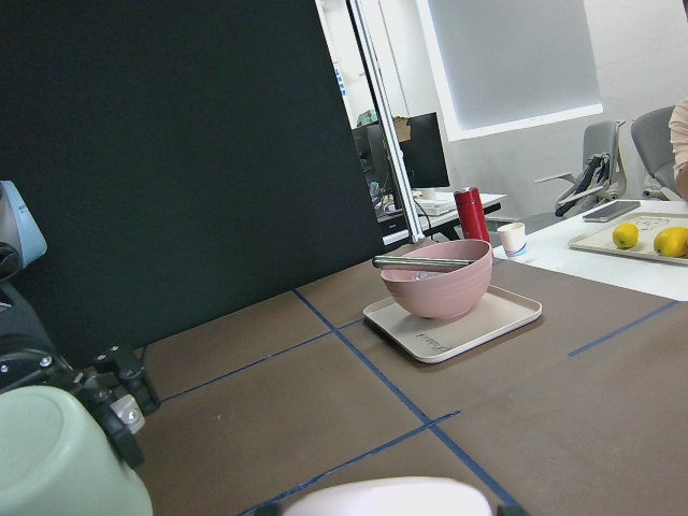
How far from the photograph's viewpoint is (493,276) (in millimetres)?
987

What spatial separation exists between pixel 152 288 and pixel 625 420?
1057mm

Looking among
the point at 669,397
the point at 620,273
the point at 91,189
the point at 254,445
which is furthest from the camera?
the point at 91,189

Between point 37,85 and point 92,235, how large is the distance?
34.9cm

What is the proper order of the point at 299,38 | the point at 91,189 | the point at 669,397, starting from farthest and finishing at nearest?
the point at 299,38 → the point at 91,189 → the point at 669,397

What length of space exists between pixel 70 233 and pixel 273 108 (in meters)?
0.573

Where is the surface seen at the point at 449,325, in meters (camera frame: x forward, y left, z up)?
(0.828, -0.174, -0.115)

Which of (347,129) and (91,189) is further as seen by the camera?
(347,129)

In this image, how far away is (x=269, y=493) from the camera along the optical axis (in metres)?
0.555

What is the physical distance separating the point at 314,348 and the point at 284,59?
30.07 inches

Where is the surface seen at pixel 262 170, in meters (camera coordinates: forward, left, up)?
(1.282, 0.213, 0.222)

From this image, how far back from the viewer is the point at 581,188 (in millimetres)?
2476

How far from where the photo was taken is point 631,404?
51.8cm

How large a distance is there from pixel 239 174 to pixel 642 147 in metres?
1.907

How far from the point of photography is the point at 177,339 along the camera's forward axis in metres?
1.214

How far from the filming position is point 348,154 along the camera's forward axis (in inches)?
53.65

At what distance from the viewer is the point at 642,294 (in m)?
0.739

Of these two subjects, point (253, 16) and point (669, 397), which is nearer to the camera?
point (669, 397)

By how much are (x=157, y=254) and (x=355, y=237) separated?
1.713 ft

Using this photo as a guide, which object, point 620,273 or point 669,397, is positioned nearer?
point 669,397

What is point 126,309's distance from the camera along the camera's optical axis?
47.86 inches

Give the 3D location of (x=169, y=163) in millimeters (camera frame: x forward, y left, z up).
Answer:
(1204, 426, 224)

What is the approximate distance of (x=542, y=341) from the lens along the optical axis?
0.697 m
